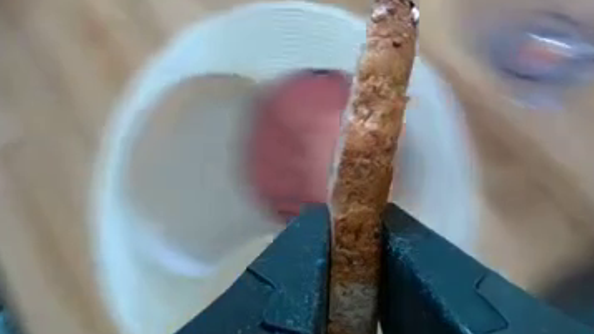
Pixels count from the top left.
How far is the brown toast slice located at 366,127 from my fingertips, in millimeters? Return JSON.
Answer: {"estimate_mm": 24}
